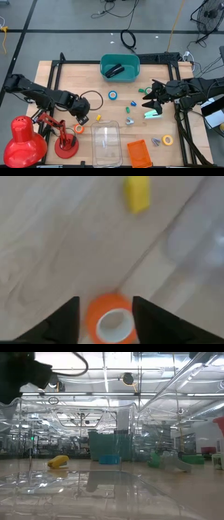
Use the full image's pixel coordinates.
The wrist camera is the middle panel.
Query: Gripper vs the roll at pixel 111,323 in the camera picture: move up or move down to point straight at it?
Result: Down
Query: How far is it, along the gripper's heading, from the fingertips to the roll at pixel 111,323?
Result: About 3.8 in
Query: Is the roll at pixel 111,323 leftward or rightward of the gripper?
Result: Right
